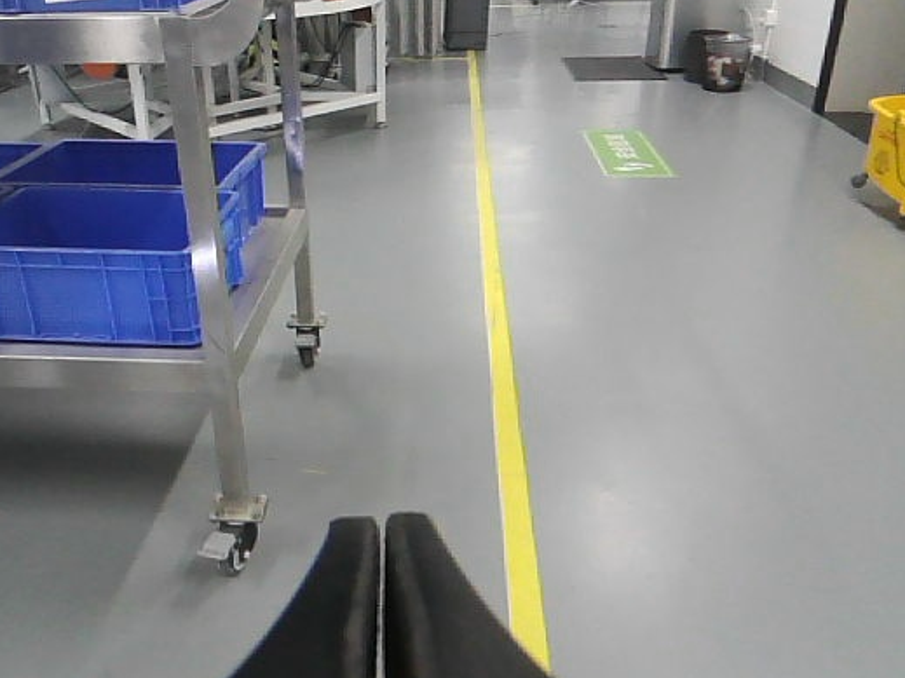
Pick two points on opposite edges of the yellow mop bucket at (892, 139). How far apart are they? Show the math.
Physical size ≈ 37.7 cm
Endpoints: (892, 94), (892, 201)
Apparent size = 201 − 94 = 107 px
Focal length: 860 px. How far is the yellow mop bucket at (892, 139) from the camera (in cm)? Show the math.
Depth = focal length × physical size / apparent size = 860 × 37.7 / 107 = 303.0 cm
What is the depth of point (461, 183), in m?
3.430
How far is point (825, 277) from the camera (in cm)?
251.6
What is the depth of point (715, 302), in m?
2.386
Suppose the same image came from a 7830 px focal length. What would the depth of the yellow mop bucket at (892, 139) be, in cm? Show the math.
Depth = focal length × physical size / apparent size = 7830 × 37.7 / 107 = 2758.8 cm
